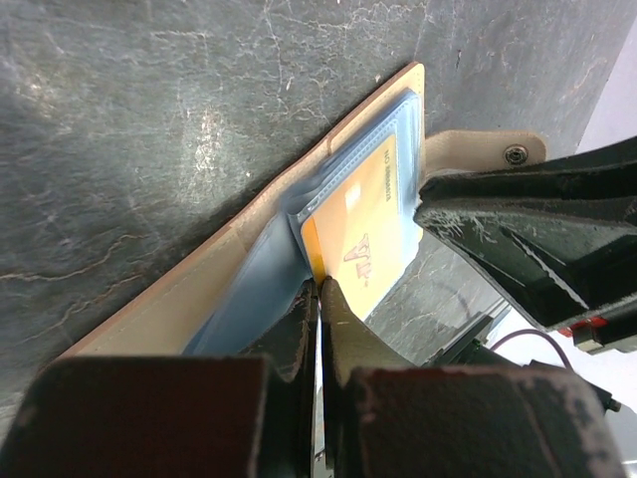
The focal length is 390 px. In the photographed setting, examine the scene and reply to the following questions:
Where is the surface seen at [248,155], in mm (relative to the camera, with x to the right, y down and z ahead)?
(-21, -23, 108)

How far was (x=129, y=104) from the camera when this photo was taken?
3.13 inches

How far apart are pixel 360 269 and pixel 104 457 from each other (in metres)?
0.14

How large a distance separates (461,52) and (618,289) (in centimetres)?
12.2

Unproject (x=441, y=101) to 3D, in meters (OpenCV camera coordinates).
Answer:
(0.056, -0.066, 0.185)

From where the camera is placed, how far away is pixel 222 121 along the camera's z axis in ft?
0.32

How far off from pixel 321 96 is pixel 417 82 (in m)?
0.05

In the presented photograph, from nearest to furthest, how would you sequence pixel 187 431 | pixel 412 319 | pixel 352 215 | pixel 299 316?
pixel 187 431 < pixel 299 316 < pixel 352 215 < pixel 412 319

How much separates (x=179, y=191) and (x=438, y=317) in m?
0.29

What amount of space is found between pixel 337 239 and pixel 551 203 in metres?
0.09

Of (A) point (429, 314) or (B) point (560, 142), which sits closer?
(A) point (429, 314)

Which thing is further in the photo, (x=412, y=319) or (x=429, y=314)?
(x=429, y=314)

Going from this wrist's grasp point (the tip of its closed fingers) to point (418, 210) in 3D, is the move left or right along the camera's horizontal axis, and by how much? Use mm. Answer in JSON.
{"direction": "right", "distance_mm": 44}

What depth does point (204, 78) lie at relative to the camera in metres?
0.09

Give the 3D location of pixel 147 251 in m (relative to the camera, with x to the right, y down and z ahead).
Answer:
(-0.044, 0.003, 0.096)

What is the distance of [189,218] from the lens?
102 millimetres

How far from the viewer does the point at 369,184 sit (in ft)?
0.48

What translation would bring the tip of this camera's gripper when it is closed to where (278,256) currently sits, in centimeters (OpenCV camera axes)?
(-1.3, -1.4, -2.2)

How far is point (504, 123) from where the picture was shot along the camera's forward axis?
27.1cm

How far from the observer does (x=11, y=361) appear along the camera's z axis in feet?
0.27

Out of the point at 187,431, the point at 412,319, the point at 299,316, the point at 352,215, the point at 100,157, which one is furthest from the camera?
the point at 412,319

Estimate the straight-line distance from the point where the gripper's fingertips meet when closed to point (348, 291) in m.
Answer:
0.02

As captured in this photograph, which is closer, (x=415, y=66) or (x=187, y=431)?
(x=187, y=431)

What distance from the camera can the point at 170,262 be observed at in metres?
0.10

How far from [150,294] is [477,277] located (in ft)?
1.17

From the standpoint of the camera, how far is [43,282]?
0.263 feet

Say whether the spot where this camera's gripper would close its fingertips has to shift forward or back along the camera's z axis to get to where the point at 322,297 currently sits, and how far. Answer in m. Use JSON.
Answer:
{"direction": "back", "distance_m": 0.023}
